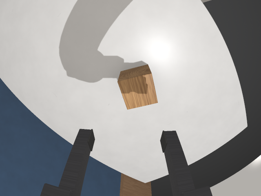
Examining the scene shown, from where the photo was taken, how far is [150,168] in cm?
44.7

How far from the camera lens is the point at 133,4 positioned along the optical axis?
190 millimetres

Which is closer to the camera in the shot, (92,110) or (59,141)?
(92,110)

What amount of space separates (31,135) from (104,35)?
52.7 cm

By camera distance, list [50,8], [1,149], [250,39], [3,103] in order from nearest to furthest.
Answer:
[50,8] → [1,149] → [3,103] → [250,39]

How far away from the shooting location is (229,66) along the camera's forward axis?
0.240 metres

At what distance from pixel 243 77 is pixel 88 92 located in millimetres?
1604

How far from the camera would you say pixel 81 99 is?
29.5cm

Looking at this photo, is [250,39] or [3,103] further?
[250,39]

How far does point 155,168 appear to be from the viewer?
1.480 ft

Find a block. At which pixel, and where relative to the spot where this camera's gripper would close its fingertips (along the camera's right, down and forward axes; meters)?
[137,87], offset (0.015, -0.059, 0.078)

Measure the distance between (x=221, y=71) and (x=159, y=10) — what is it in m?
0.203

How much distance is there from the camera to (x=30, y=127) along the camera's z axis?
44.4 centimetres

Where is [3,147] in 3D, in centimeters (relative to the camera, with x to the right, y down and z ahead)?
(-49.1, 18.9, 28.3)

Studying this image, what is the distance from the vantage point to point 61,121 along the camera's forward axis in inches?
13.18

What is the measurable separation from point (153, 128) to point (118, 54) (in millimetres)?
211

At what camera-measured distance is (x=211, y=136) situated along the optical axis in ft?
1.177

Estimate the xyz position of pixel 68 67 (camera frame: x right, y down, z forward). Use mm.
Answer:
(-139, -68, 254)
